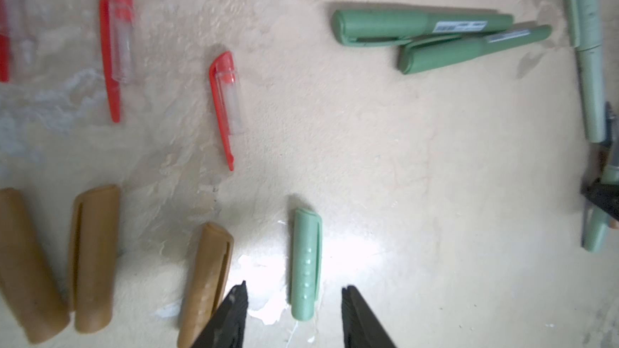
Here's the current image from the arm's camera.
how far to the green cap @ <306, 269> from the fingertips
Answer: The fingertips are 1.4 inches from the green cap @ <306, 269>.
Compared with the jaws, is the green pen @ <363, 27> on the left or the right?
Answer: Easy: right.
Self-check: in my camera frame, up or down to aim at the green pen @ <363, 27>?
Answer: Shift up.
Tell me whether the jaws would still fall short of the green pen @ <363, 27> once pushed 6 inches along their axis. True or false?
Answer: false
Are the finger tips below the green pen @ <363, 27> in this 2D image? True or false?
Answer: True.
